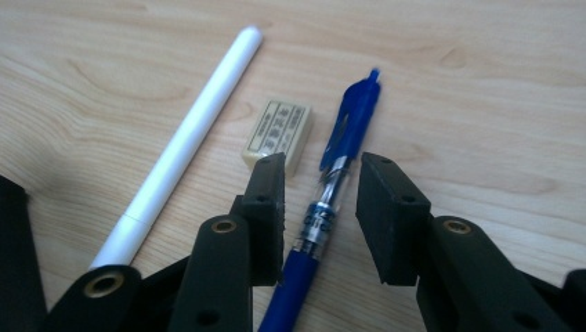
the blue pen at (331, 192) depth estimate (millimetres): 119
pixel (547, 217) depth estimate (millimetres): 112
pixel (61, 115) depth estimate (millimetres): 174
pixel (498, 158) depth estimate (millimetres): 126
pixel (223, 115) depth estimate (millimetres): 156
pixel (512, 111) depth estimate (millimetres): 135
